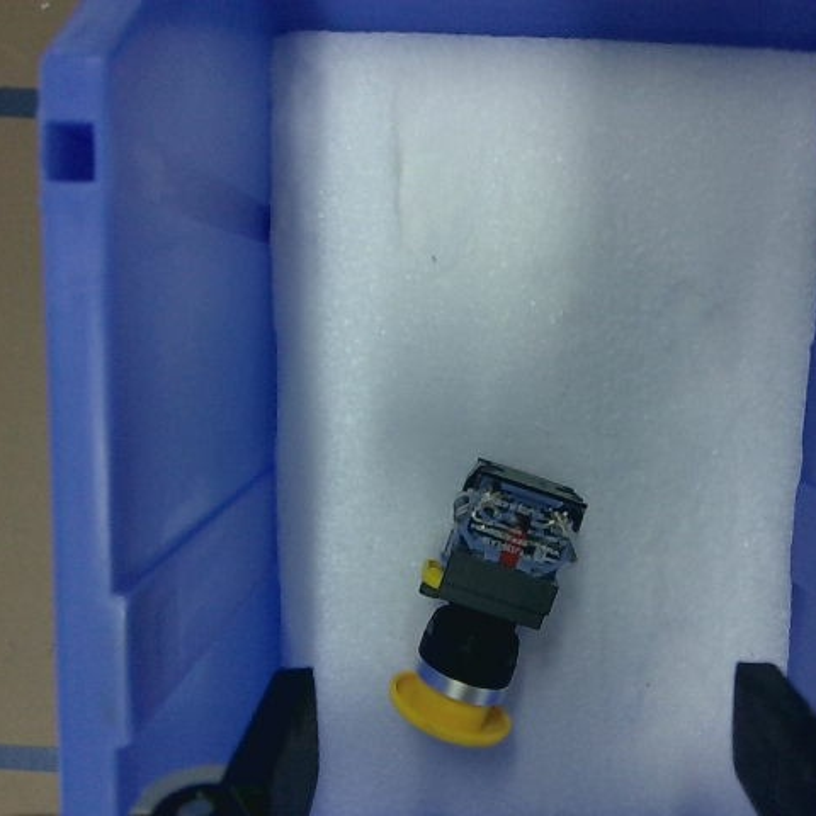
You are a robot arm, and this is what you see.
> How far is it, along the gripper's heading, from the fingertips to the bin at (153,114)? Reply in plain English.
Projected onto the approach axis, the distance from the fingertips to the bin at (153,114) comes to 12 mm.
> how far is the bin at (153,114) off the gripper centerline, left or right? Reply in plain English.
The lateral move that lines the hand up with the bin at (153,114) is 74 mm left.
